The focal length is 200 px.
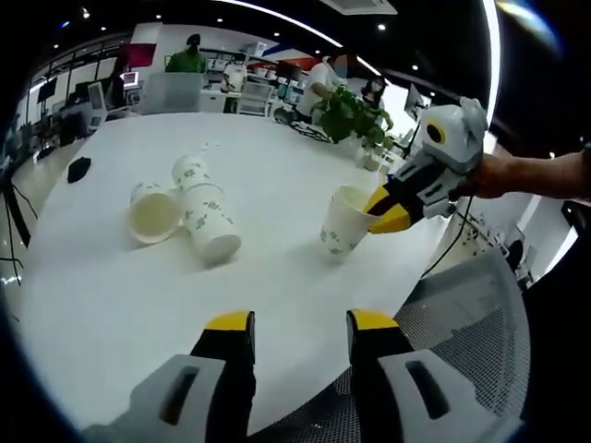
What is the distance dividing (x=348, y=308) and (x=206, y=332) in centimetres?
20.6

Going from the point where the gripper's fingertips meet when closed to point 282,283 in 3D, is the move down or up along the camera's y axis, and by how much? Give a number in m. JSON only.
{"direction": "down", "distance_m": 0.030}

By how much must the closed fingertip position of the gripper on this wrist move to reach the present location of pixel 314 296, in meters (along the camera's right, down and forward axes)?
(0.020, 0.047, 0.115)

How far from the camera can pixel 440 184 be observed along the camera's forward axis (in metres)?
0.181

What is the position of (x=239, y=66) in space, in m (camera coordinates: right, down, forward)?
(-1.171, -2.940, 2.721)

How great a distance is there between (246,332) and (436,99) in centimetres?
605.4

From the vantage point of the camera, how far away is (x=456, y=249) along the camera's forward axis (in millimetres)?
2418

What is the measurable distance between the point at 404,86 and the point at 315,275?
5806 mm

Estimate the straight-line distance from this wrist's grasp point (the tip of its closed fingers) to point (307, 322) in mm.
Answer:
109

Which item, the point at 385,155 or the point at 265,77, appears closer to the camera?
the point at 385,155

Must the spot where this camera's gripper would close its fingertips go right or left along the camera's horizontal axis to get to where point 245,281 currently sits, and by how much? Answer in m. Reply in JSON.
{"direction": "left", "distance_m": 0.066}

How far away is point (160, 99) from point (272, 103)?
82.58 inches

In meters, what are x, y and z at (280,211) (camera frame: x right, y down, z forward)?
(-0.039, -0.017, 0.362)

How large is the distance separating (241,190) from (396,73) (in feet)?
18.360

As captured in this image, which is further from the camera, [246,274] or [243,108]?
[243,108]

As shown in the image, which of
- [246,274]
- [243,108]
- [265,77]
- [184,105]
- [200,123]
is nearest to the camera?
[246,274]

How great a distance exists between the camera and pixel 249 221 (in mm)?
316

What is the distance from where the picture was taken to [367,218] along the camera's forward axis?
23.0 centimetres

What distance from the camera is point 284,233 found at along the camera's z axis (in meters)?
0.320

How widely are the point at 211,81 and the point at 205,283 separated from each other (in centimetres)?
476.2

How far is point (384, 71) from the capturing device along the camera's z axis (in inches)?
147.65

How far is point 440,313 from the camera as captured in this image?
0.237 meters

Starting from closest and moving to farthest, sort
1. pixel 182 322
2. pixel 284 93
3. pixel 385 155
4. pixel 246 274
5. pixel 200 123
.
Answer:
pixel 182 322 → pixel 246 274 → pixel 200 123 → pixel 385 155 → pixel 284 93

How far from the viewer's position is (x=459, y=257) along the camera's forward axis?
2.259 metres

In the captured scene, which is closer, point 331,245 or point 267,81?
point 331,245

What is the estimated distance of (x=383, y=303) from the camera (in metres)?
0.261

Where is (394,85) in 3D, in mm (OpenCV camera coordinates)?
(2584, -3746, 3959)
